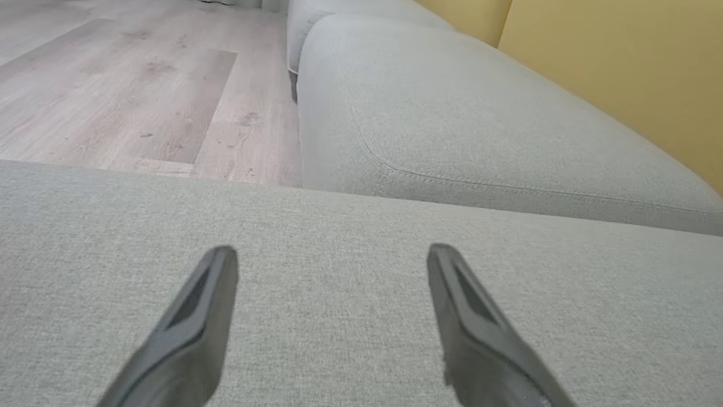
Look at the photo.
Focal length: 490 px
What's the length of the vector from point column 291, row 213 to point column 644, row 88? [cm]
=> 87.5 cm
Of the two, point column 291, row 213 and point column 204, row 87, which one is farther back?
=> point column 204, row 87
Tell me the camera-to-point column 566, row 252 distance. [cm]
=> 37.4 cm
